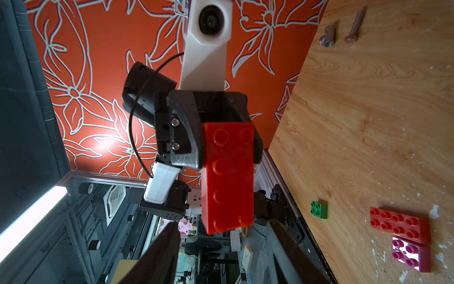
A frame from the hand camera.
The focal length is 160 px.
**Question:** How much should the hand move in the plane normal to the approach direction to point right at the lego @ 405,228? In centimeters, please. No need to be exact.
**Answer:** right 27 cm and down 13 cm

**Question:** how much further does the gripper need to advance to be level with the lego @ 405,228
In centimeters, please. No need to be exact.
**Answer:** 10 cm

